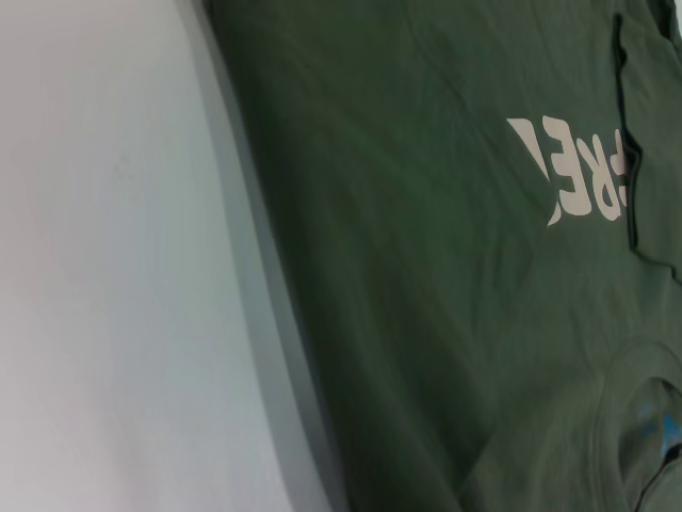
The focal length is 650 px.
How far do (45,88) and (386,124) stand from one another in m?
0.121

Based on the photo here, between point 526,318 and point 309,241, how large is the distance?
0.127 meters

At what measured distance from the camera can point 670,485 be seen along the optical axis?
0.336 metres

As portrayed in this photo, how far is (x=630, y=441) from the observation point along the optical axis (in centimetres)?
31.9

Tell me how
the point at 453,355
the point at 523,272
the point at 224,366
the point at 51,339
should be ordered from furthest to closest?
the point at 523,272, the point at 453,355, the point at 224,366, the point at 51,339

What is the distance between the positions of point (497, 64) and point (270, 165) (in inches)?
6.64

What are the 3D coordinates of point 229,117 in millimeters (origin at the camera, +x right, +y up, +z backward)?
(-31, 43, -195)

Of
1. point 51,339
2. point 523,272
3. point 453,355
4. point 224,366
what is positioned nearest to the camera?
point 51,339

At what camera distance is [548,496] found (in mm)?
258

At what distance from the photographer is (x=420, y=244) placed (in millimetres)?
234

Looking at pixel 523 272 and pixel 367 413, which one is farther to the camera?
pixel 523 272

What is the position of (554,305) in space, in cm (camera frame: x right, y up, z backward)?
(10.1, -2.0, -30.0)

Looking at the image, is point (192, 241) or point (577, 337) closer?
point (192, 241)

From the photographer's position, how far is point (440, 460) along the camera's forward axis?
0.208 meters

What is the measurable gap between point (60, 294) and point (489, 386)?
0.514 ft

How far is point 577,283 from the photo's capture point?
12.69 inches

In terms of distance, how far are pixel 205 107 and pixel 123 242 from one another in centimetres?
5.1

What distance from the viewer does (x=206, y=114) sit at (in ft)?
0.621

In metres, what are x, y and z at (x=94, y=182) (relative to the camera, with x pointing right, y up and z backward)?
(-0.059, 0.019, -0.160)

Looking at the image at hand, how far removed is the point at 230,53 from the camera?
0.651 feet

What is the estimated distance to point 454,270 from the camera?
24.8 cm
